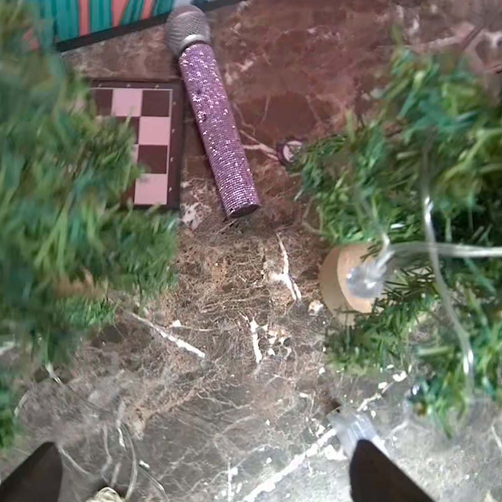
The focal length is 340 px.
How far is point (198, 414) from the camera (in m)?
0.33
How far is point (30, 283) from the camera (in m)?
0.15
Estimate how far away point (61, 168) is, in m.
0.14
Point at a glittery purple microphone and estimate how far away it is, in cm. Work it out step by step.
Pixel: (187, 25)
Edges: (180, 7), (240, 216)
Size in pixels = √((240 − 180)² + (216 − 7)²) = 217 px
Physical size ≈ 23.1 cm
Depth = focal length × physical size ÷ size in pixels = 340 × 23.1 ÷ 217 = 36.2 cm
